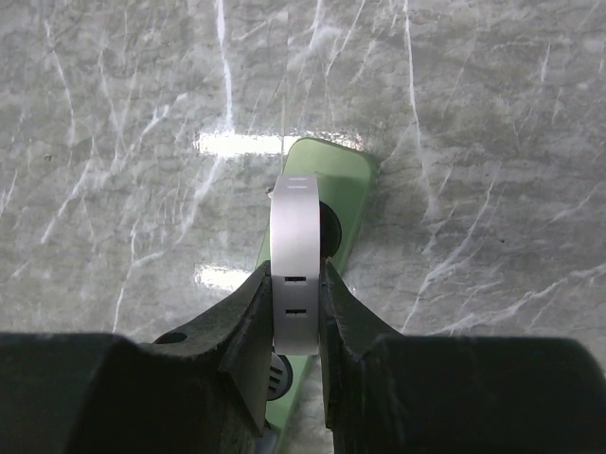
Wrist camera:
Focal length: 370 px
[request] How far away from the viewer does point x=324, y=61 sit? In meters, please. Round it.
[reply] From where the picture was taken, point x=324, y=61 is about 0.21 m away.
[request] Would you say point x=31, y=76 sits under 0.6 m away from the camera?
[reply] Yes
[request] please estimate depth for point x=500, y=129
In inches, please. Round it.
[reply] Seen from the camera, point x=500, y=129 lies at a depth of 8 in.
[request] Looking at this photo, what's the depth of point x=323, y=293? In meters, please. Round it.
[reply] Measured from the camera, point x=323, y=293 is 0.11 m away.
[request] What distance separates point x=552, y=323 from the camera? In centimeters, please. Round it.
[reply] The z-distance from the camera to point x=552, y=323 is 20 cm.
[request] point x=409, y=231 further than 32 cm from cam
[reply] No
